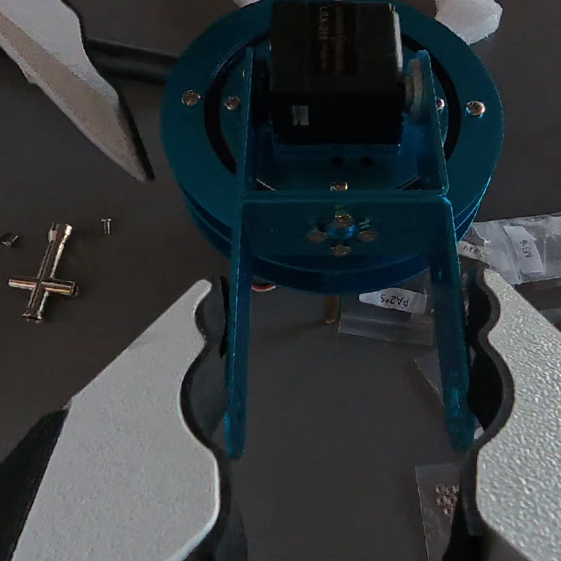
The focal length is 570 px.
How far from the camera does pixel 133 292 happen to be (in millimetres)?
262

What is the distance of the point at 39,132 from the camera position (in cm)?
31.0

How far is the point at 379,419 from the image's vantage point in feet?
0.739

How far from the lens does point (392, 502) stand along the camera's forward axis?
209mm
